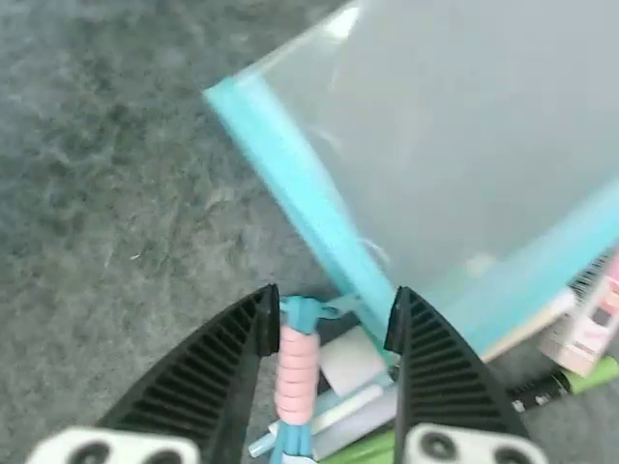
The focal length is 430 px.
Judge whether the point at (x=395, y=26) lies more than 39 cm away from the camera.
Nope
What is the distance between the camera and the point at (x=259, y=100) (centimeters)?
The point at (x=259, y=100) sits about 16.6 cm away.
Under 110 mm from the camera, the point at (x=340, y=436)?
Nope
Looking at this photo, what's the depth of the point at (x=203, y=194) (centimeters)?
I'd estimate 16.7 cm.
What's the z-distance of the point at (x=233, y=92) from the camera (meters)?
0.158 m, roughly.
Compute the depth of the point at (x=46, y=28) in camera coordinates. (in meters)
Approximately 0.154 m.
